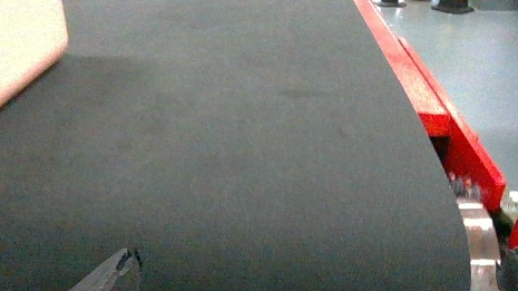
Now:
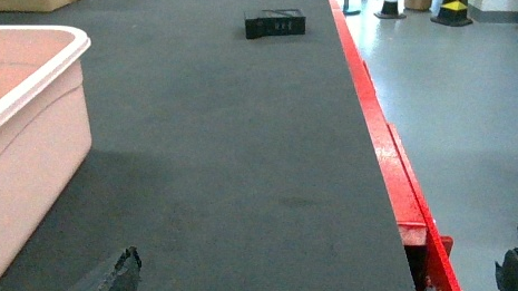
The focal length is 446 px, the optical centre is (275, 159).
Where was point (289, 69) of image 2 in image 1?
[288, 1]
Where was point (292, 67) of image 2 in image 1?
out of view
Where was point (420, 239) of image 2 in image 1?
[443, 127]
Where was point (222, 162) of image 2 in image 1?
[213, 65]
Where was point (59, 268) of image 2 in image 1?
[16, 146]
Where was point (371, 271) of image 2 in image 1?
[388, 149]
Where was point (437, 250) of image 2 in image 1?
[465, 137]
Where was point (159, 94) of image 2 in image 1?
[147, 18]
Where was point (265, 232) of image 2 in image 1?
[262, 117]
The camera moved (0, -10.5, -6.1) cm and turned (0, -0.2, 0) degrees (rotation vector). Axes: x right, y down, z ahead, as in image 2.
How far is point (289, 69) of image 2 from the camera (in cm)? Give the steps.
Match in image 1: (288, 1)
Lens distortion: small
Corrected for the turn = (288, 1) rotated by (0, 0.2, 0) degrees = (290, 1)
Disparity in y = 1 - 69 = -68 px
Pixels from centre = 1 - 159 = -158 px
Depth = (focal length * move down - pixels from centre * move ahead) / disparity = (446 * (-10.5) - (-158) * (-6.1)) / (-68) = (-4683 - 963.8) / (-68) = -5646.8 / (-68) = 83.0 cm
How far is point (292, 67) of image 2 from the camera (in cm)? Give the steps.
Match in image 1: out of view, so can't triangulate
Depth by eye ≈ 82.3 cm
